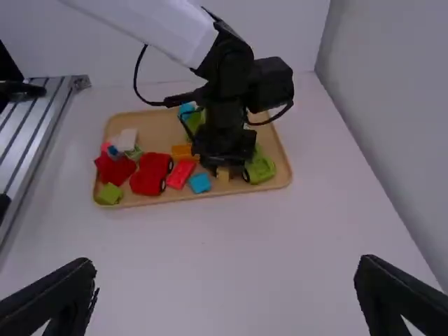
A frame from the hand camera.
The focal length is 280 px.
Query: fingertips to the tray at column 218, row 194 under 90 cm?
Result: yep
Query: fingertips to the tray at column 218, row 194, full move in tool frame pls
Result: left by 1.4 cm, then down by 18.7 cm, then forward by 36.8 cm
